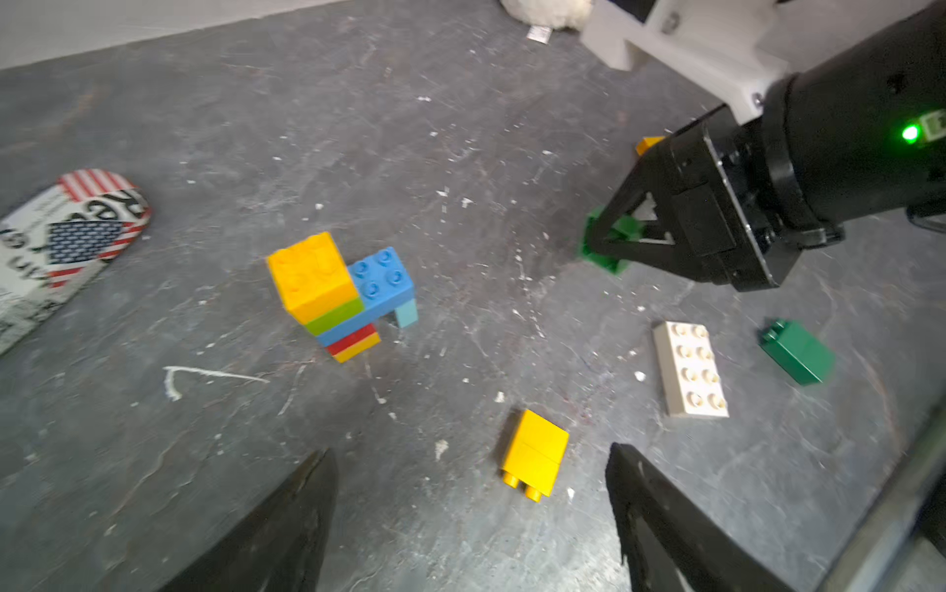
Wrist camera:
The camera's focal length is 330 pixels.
Q: After a left-right flip of the image, is the yellow brick @ (535, 453) to the left or right of the white brick @ (691, 377)?
A: right
Q: Want the white brick @ (691, 377) closer to the image centre? Push it from which side, right or left?
A: right
